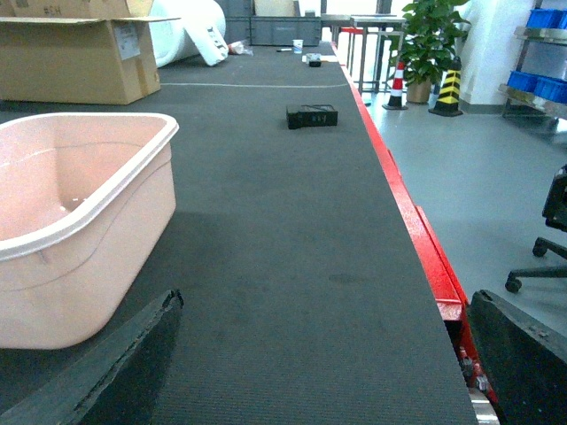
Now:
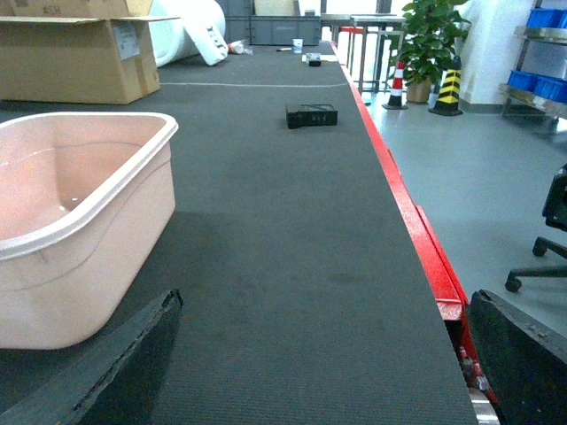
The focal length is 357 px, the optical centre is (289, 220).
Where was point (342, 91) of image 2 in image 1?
[342, 92]
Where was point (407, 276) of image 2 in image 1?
[407, 276]
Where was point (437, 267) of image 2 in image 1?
[437, 268]
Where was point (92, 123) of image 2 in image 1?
[93, 124]
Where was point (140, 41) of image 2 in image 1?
[140, 41]
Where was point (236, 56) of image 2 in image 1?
[236, 56]
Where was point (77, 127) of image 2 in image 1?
[78, 127]
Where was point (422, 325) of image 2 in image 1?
[421, 325]
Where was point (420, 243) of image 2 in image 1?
[420, 243]
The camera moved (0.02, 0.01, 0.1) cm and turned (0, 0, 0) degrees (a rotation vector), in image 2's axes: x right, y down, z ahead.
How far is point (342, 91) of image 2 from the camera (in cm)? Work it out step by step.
Match in image 1: (342, 92)
Lens distortion: small
Without the rotation = (342, 92) rotated by (0, 0, 0) degrees = (342, 92)
Shift in y = 92 − 91 = 1 px, too small to triangulate
Depth ≈ 132.8 cm
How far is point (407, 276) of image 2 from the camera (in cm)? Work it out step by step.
Match in image 1: (407, 276)
Lens distortion: small
Without the rotation = (407, 276) rotated by (0, 0, 0) degrees = (407, 276)
Shift in x = 407 − 407 = 0 px, too small to triangulate
Depth ≈ 42.8 cm
